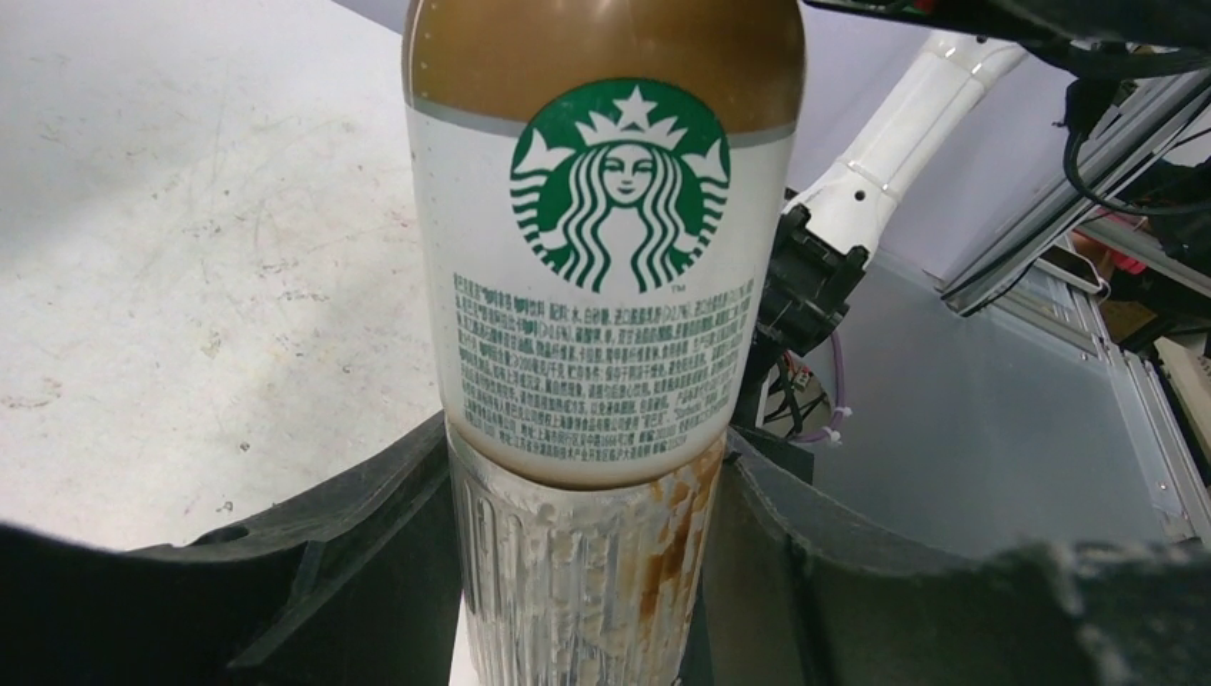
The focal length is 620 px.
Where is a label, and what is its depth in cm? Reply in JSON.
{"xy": [599, 210], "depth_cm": 6.8}
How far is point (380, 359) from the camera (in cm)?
42.3
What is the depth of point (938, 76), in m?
0.392
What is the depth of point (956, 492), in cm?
52.9
